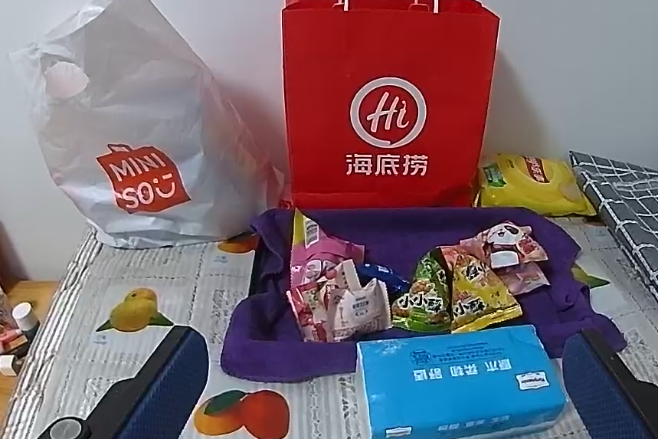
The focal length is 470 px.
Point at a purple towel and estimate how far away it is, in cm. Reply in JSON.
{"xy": [270, 344], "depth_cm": 37.9}
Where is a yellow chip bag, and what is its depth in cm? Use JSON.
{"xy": [531, 184], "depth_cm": 62.0}
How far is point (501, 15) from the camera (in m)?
0.60
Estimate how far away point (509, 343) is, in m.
0.36
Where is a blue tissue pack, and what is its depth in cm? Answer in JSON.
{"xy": [458, 390], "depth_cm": 32.6}
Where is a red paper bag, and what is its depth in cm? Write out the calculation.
Position in the image: (389, 106)
Opposite edges: (283, 60), (494, 54)
Apparent size = sqrt((494 - 283)^2 + (60 - 54)^2) = 211 px
Real size: about 22.3 cm
Distance from the camera = focal length * real size / apparent size = 470 * 22.3 / 211 = 49.7 cm
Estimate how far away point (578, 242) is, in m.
0.58
